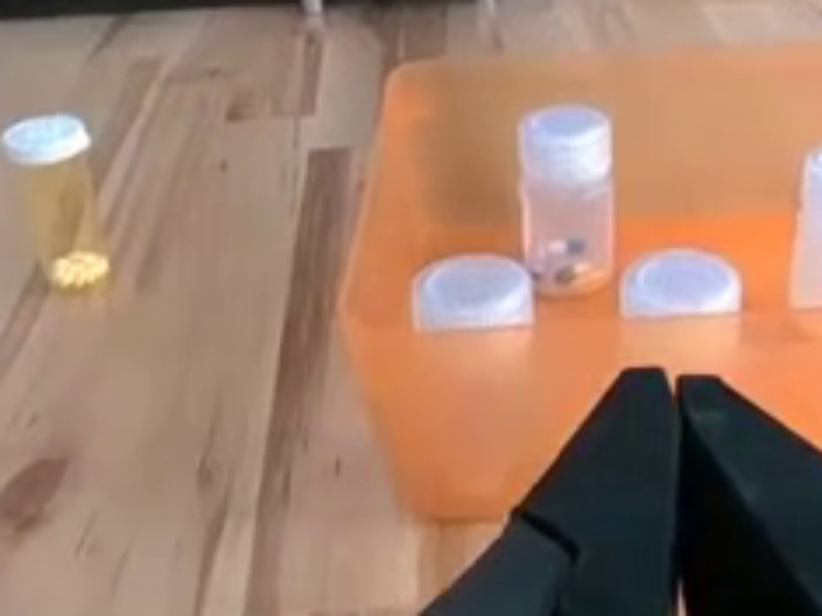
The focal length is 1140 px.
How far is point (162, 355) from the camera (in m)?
0.385
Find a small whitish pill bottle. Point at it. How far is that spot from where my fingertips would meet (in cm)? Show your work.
Where the fingertips would meet: pixel (685, 415), depth ≈ 10.9 cm
Small whitish pill bottle: pixel (564, 131), depth ≈ 37.4 cm
Ahead = object depth - fingertip depth = 37.4 - 10.9 = 26.5 cm
Right of the fingertips ≈ -1.4 cm
Down from the fingertips ≈ -4.8 cm
Distance = √(ahead² + right² + down²) = √(26.5² + (-1.4)² + (-4.8)²) = 27.0 cm
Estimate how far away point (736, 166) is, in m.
0.454
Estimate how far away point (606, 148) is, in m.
0.377
